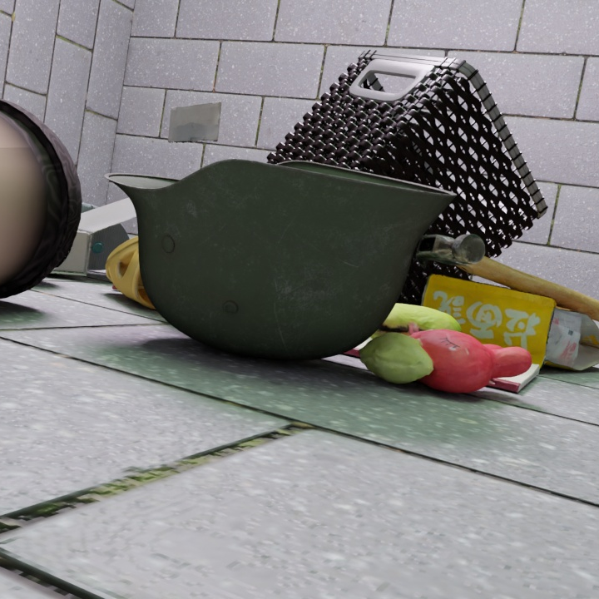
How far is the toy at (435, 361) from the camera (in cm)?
59.5
